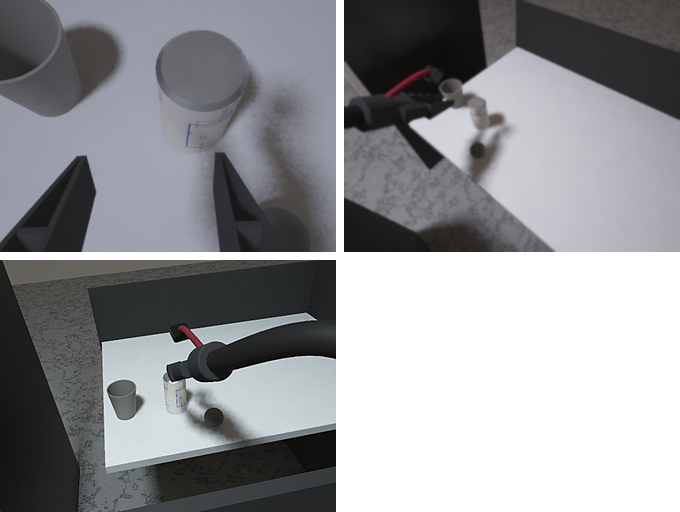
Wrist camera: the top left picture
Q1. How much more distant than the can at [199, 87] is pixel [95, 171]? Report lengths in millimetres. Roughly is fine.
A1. Close to 106 millimetres.

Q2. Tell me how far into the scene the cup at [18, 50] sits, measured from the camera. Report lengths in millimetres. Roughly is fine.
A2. Around 303 millimetres.

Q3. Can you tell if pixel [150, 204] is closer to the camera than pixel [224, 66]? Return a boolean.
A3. false

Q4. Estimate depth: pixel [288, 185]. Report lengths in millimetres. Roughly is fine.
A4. It's 294 millimetres away.

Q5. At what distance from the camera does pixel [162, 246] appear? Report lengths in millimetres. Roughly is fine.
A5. The camera is 279 millimetres from pixel [162, 246].

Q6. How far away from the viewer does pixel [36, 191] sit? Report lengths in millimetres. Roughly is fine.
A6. About 299 millimetres.

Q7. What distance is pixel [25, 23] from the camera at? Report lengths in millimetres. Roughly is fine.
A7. About 282 millimetres from the camera.

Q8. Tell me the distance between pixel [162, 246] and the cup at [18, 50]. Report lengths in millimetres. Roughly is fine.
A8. It's about 236 millimetres.

